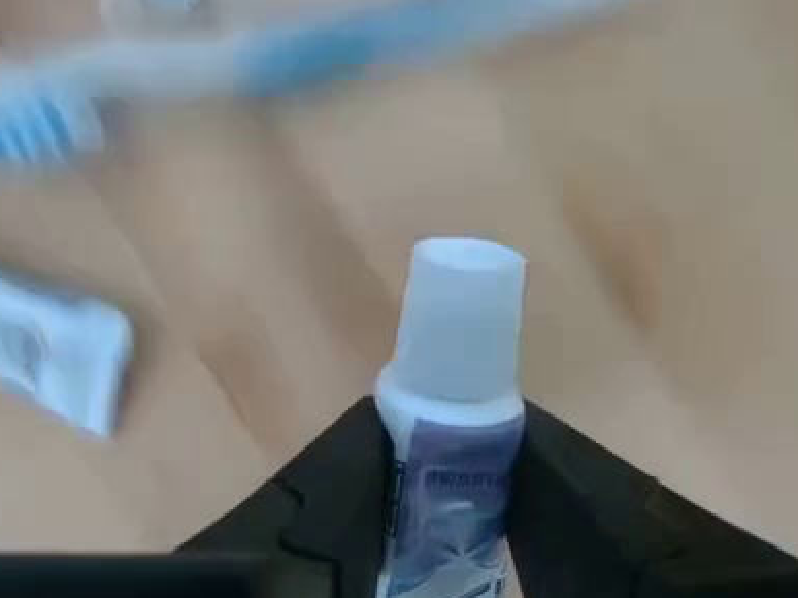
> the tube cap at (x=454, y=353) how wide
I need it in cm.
1.6cm
